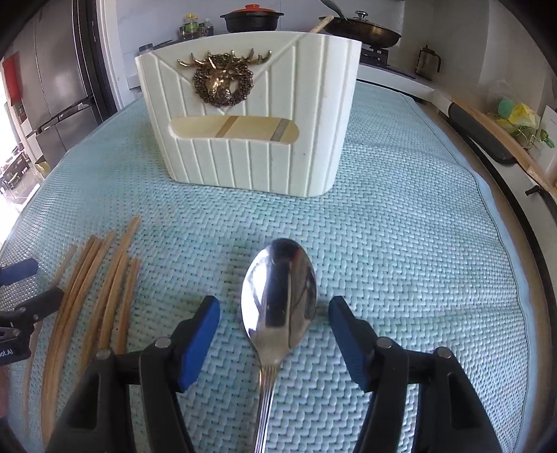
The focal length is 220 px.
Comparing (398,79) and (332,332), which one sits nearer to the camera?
(332,332)

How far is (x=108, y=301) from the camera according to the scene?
108 mm

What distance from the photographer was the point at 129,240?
144 millimetres

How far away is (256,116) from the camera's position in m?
0.126

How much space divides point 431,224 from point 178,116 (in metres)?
0.230

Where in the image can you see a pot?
(251, 19)

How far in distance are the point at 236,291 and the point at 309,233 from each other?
0.065m

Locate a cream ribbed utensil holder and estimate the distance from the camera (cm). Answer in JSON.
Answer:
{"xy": [248, 113], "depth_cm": 12.4}

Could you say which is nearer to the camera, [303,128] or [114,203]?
[303,128]

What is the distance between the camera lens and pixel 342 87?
0.354ft

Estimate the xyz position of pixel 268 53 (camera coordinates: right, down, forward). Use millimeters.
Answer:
(-5, -95, 92)

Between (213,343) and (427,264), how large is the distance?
16.1 centimetres

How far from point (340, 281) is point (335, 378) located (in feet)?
0.198

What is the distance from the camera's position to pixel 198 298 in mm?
121

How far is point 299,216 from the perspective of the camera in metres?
0.163

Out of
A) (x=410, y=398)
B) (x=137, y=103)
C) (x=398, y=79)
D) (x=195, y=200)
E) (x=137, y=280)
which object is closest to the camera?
(x=410, y=398)

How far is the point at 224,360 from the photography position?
9.9 cm

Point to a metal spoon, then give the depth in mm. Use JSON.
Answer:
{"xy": [278, 301], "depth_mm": 104}

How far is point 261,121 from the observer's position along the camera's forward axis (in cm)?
13.0

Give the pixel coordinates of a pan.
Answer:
(361, 30)

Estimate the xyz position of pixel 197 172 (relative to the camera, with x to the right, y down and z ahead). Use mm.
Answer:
(-69, -47, 173)

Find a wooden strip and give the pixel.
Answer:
[508, 137]

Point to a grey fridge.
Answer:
(60,74)
